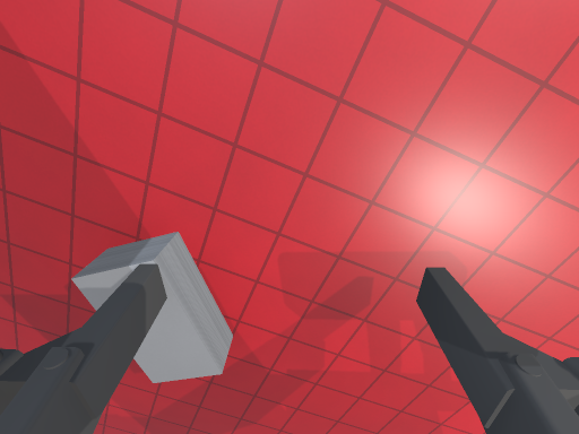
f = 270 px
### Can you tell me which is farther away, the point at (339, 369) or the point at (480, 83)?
The point at (339, 369) is further.

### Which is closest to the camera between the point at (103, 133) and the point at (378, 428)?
The point at (103, 133) is closest.

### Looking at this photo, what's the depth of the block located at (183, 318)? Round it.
Close to 10 cm.

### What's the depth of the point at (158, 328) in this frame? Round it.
Maybe 11 cm.

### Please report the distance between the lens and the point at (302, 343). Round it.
Roughly 14 cm.

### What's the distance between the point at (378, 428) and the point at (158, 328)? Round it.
15 cm or so.

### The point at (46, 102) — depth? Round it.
It's about 9 cm away.

